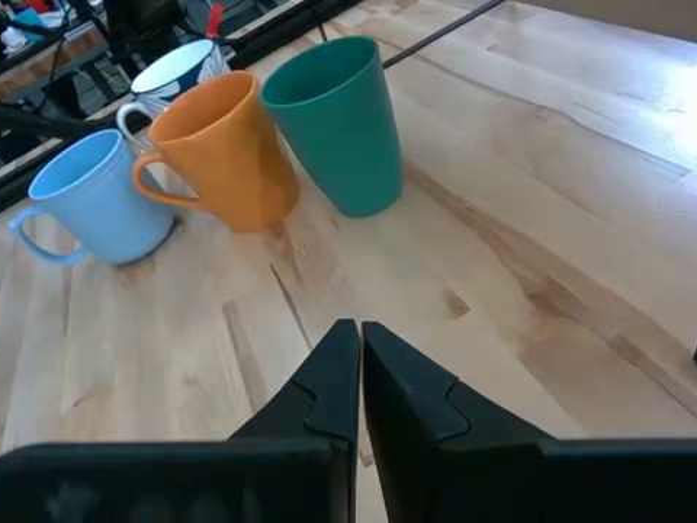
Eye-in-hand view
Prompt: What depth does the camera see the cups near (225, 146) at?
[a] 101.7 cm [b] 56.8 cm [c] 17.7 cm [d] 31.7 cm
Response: d

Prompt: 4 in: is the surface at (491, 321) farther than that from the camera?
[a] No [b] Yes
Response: b

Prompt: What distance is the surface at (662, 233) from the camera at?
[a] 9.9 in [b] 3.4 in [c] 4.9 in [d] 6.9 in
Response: a

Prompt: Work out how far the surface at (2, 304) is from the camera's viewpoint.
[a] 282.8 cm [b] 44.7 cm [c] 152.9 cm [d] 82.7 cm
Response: b

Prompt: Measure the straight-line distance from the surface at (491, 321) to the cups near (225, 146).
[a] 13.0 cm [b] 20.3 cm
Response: b

